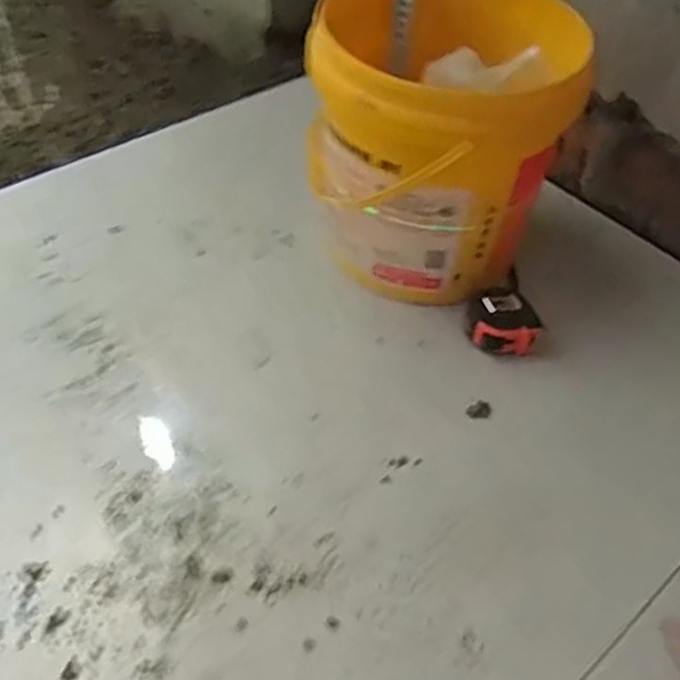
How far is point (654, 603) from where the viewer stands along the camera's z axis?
556mm

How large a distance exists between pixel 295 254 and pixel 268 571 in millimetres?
336

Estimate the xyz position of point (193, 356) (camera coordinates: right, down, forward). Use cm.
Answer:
(-13.5, 1.5, 68.5)

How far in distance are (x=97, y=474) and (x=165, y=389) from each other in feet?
0.315

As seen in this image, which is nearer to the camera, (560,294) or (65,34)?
(560,294)

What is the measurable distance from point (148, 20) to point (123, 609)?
0.994 metres

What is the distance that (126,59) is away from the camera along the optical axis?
1.144 meters

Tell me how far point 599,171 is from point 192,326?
0.504m

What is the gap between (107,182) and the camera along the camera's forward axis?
82.2cm

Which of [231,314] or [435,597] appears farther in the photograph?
[231,314]

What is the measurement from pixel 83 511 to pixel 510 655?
13.44 inches

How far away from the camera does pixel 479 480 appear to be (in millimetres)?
624

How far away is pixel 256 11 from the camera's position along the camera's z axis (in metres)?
1.012

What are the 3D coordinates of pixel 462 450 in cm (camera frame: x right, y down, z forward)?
(10.6, 9.6, 63.8)

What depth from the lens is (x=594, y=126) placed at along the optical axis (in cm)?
81.4

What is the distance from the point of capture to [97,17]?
1237 mm

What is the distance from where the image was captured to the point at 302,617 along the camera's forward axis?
0.533 meters

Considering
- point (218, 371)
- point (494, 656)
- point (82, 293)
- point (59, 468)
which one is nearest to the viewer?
point (494, 656)

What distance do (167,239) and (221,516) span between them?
336 mm

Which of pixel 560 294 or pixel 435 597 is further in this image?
pixel 560 294

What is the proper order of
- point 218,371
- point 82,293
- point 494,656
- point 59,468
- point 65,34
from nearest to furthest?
point 494,656 < point 59,468 < point 218,371 < point 82,293 < point 65,34

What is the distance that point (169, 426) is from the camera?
636mm

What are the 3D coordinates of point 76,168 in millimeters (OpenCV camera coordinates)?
(-290, -189, 818)
